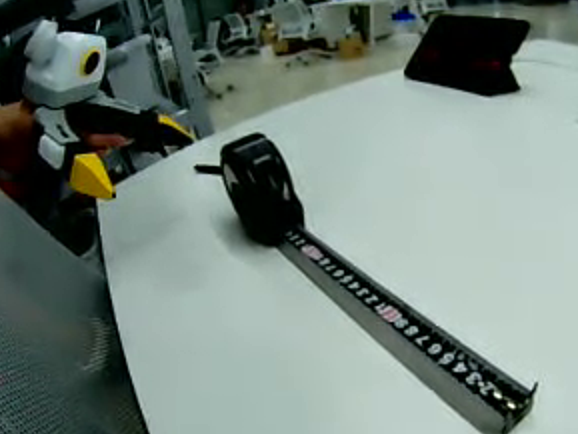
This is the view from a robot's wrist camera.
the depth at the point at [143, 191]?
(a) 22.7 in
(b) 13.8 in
(a) 22.7 in
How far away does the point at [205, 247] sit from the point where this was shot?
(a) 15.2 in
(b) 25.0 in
(a) 15.2 in
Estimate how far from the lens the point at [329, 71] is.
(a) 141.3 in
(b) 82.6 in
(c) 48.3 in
(a) 141.3 in
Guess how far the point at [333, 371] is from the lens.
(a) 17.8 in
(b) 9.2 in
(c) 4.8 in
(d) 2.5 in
(b) 9.2 in
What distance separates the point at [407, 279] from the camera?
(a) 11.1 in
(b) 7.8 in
(a) 11.1 in
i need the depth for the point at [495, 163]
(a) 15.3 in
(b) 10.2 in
(a) 15.3 in
